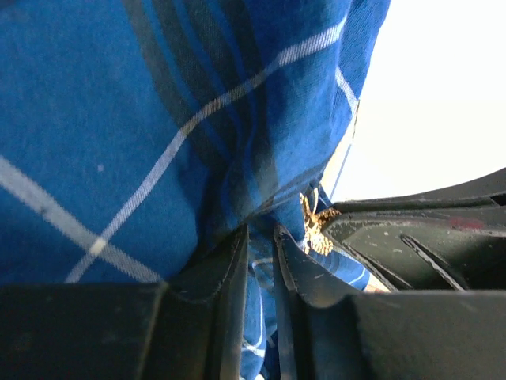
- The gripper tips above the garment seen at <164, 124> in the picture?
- No
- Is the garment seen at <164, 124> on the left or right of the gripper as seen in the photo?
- Left
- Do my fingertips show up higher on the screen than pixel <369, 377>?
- Yes
